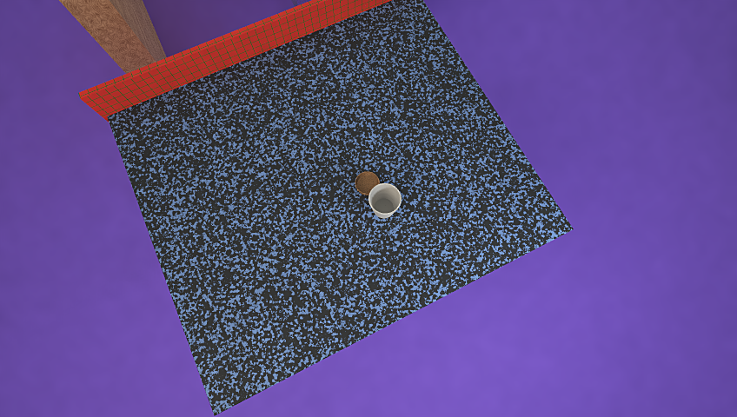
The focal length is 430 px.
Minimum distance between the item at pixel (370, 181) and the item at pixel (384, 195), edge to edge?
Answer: approximately 0.5 inches
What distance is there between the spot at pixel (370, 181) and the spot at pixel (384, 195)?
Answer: approximately 2.4 inches
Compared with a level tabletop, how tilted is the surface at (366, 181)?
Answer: approximately 1°
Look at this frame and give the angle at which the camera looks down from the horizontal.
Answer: approximately 73°
